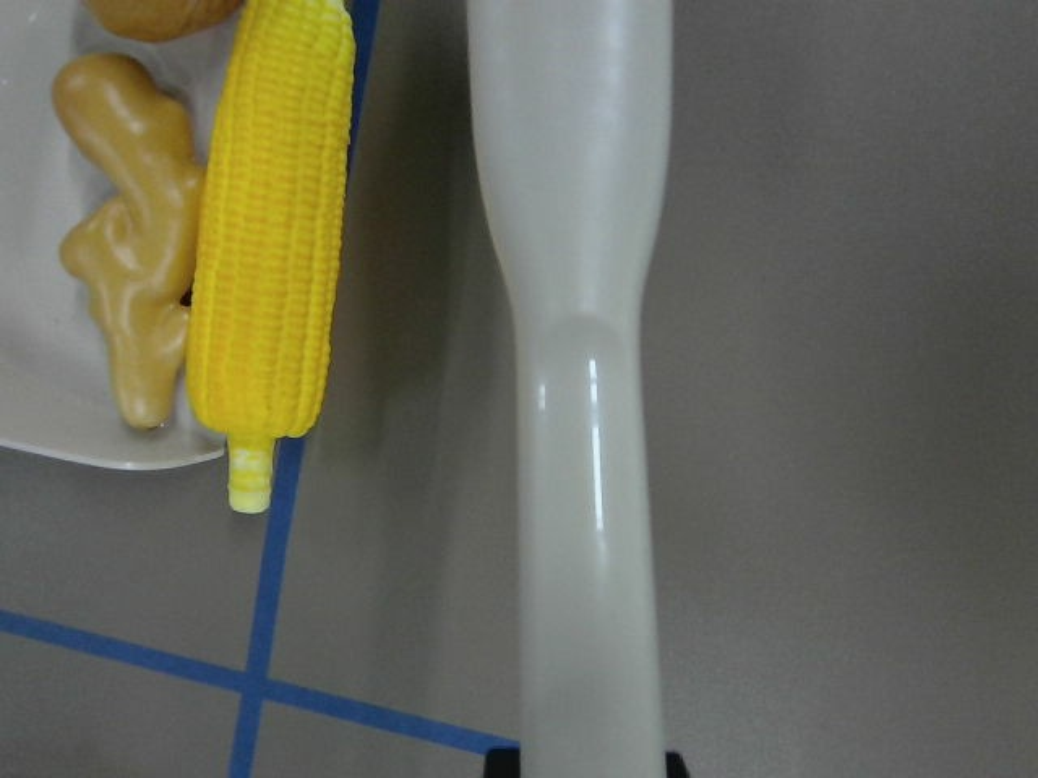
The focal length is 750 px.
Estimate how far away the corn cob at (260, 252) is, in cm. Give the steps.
Real size ≈ 4.7 cm
Endpoints: (199, 246), (338, 261)
Size in pixels = sqrt((338 - 199)^2 + (261 - 246)^2) = 140 px
Depth = focal length * real size / size in pixels = 750 * 4.7 / 140 = 25.2 cm
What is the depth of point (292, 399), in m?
0.26
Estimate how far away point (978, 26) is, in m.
0.26
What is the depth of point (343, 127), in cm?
26.1
